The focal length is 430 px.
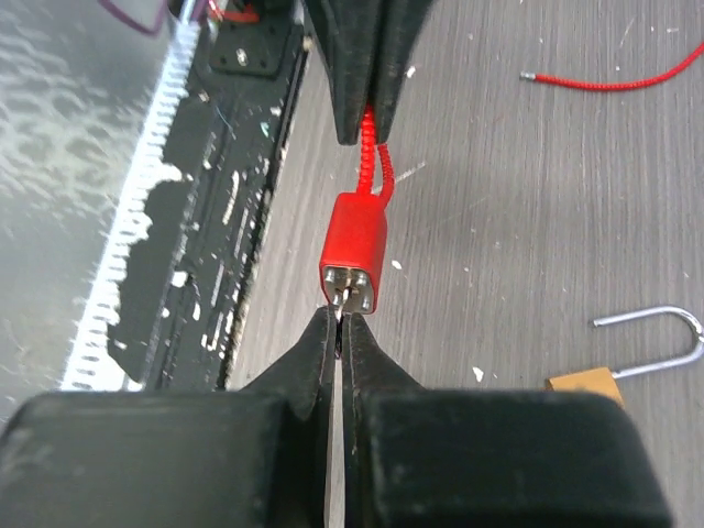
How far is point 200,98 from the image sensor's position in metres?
0.408

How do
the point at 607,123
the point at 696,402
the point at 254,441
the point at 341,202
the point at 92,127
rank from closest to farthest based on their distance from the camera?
the point at 254,441, the point at 341,202, the point at 696,402, the point at 607,123, the point at 92,127

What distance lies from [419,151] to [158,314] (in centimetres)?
26.4

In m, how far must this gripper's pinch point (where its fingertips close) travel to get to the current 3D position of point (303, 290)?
0.211

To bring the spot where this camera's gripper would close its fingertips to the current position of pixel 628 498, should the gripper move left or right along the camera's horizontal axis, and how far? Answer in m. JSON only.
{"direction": "right", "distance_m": 0.022}

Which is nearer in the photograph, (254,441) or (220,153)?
(254,441)

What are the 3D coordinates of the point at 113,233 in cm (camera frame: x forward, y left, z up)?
(38.0, 20.5, 3.1)

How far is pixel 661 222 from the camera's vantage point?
35.0 cm

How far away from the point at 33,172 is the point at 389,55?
1.308 feet

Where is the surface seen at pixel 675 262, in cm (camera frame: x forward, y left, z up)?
(34.1, -26.4, 0.5)

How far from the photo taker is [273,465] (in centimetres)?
3.9

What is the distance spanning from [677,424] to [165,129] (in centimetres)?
48.7

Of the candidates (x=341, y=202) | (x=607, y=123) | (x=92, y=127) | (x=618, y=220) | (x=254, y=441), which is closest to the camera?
(x=254, y=441)

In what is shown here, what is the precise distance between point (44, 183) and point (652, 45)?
575mm

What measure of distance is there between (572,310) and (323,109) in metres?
0.276

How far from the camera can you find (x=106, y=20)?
1.452ft

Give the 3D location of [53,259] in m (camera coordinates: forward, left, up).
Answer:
(0.377, 0.258, 0.009)

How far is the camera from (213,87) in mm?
411

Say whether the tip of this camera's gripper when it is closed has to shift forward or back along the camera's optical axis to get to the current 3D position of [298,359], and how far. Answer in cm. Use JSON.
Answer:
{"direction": "back", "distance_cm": 5.0}

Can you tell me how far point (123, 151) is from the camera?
40.0 cm

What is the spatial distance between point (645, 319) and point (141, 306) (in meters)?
0.405

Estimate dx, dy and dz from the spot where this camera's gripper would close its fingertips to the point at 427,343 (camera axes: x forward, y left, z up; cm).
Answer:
(19.0, -6.6, -4.1)

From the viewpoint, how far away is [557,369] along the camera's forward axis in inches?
12.89

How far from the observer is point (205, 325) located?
14.01 inches

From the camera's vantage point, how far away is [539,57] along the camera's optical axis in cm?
39.8

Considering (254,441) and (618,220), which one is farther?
(618,220)

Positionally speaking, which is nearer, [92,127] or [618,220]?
[618,220]
